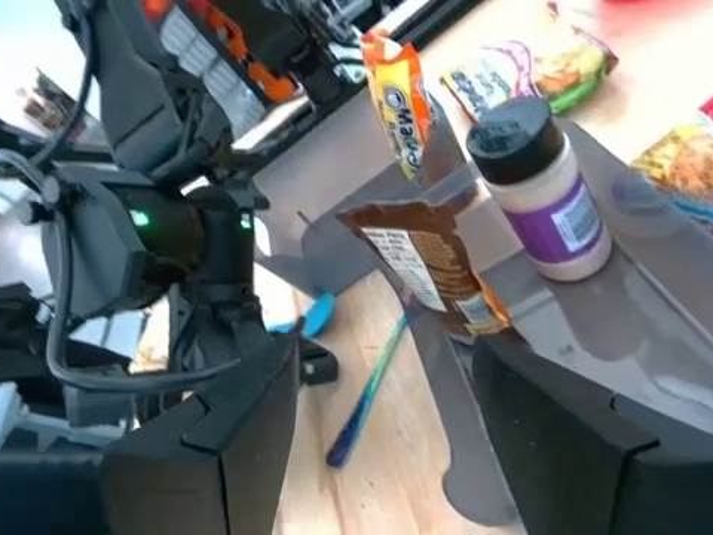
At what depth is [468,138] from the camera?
0.860 feet

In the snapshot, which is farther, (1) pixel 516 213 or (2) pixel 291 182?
(2) pixel 291 182

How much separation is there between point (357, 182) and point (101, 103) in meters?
0.266

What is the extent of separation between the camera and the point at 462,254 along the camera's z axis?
0.242m

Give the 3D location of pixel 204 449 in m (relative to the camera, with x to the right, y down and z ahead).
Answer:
(-0.018, 0.022, 0.057)

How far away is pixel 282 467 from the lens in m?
0.090

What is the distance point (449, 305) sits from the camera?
0.281 meters

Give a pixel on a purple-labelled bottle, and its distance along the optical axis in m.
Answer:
(542, 187), 0.250 m

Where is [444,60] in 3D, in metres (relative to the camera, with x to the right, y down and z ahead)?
(0.103, -0.244, 0.572)

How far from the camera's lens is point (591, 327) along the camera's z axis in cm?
28.1

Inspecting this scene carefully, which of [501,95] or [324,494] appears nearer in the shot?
[324,494]

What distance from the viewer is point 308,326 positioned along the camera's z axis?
415 mm

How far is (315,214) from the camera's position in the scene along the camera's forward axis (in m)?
0.532

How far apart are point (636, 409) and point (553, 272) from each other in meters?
0.243

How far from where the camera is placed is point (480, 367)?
0.340 feet

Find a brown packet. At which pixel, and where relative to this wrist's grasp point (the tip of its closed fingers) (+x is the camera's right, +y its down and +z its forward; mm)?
(425,268), offset (31, -19, 158)

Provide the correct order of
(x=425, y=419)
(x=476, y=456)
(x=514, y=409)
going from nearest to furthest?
1. (x=514, y=409)
2. (x=476, y=456)
3. (x=425, y=419)

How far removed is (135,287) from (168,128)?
0.111 m

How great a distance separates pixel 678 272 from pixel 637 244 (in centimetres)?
2.9
